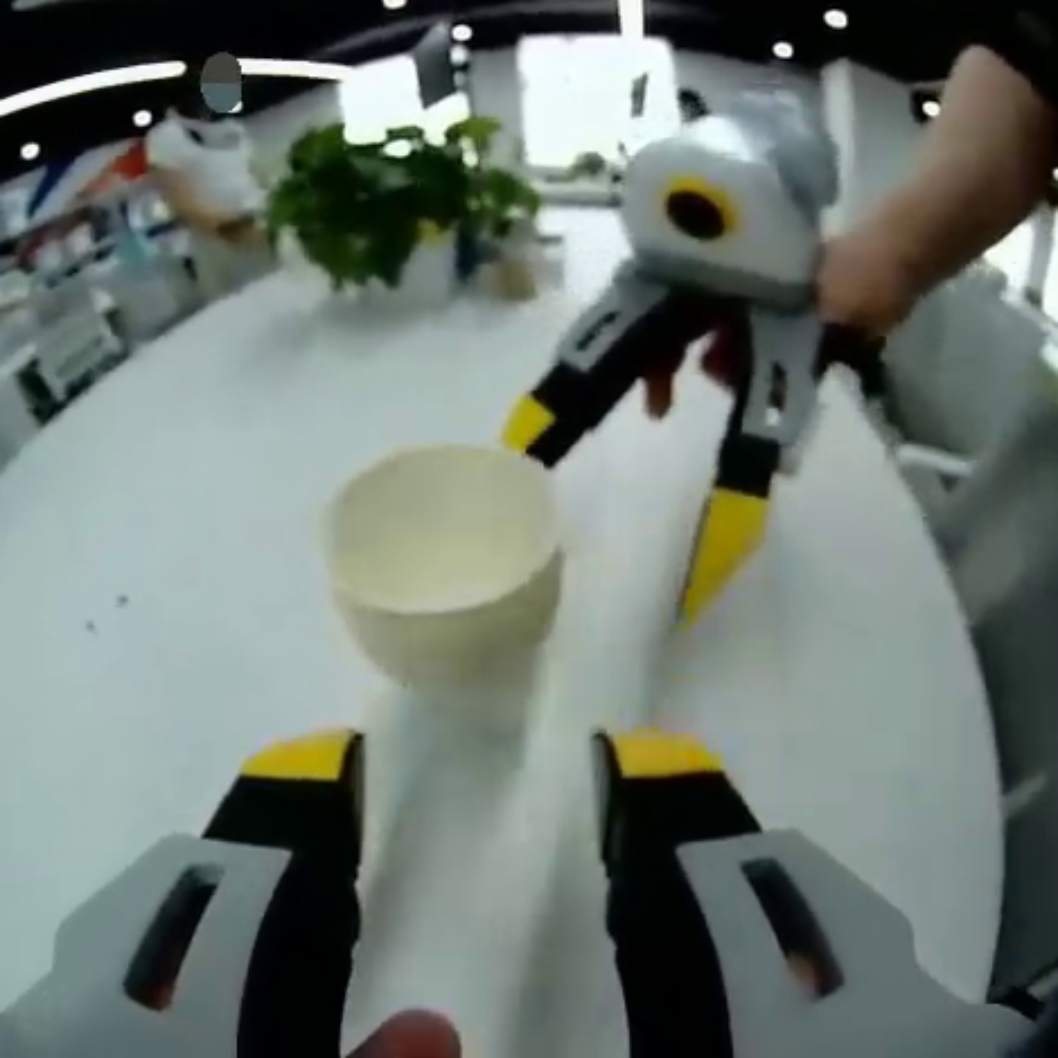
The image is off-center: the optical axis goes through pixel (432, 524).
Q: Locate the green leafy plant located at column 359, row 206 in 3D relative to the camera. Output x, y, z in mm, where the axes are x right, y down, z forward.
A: -132, -396, 480
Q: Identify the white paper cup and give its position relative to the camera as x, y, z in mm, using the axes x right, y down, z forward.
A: -6, 9, 139
